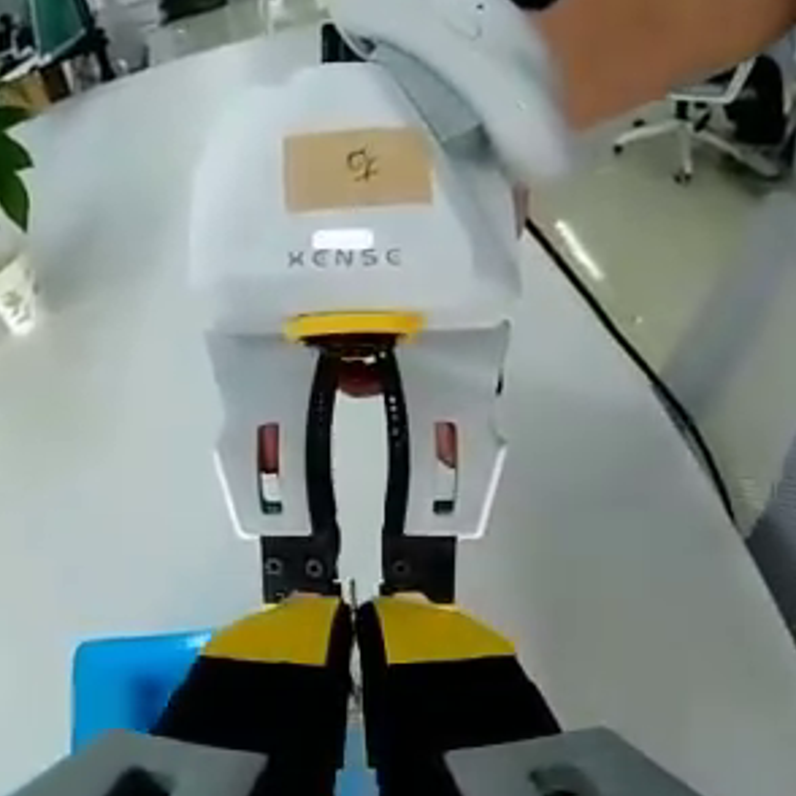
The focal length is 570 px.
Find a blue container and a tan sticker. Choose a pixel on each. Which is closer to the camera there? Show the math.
Blue container: at (128, 678), depth ≈ 25.2 cm
Tan sticker: at (380, 163), depth ≈ 9.8 cm
Depths: 9.8 < 25.2
Closer: tan sticker
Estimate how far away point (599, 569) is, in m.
0.276
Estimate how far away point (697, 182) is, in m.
1.886
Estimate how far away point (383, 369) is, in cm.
16.3
